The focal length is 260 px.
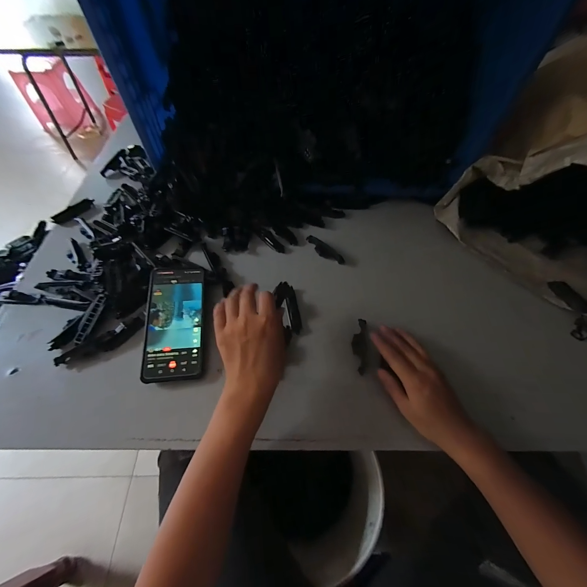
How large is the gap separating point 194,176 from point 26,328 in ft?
1.186

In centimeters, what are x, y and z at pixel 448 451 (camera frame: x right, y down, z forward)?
(17.8, 18.1, 29.3)

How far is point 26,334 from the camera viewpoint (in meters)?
0.386

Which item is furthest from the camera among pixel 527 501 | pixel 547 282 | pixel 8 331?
pixel 547 282

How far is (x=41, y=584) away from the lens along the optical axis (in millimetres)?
551

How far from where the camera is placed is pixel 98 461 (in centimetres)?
97.3

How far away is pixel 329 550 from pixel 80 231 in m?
0.759

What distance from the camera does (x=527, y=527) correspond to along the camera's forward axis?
0.831 feet

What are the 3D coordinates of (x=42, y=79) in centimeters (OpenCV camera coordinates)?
(-140.3, -119.6, 143.0)

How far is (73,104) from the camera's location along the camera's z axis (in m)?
1.603

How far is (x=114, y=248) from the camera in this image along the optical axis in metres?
0.436

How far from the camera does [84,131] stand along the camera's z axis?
5.568ft

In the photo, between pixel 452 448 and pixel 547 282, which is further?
pixel 547 282

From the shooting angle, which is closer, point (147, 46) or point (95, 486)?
point (147, 46)

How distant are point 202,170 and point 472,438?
1.891 feet

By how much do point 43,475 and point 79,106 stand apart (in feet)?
6.720

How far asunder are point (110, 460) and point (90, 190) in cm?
102.0

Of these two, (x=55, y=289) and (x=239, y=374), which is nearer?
(x=239, y=374)

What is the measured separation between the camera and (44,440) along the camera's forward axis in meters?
0.312

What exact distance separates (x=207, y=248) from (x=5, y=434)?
35.5 centimetres

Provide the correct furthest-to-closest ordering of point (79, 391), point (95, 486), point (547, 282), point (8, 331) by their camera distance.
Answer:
point (95, 486) > point (547, 282) > point (8, 331) > point (79, 391)

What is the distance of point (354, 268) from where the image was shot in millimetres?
456

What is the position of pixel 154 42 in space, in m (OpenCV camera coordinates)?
(-0.238, -0.429, 0.438)
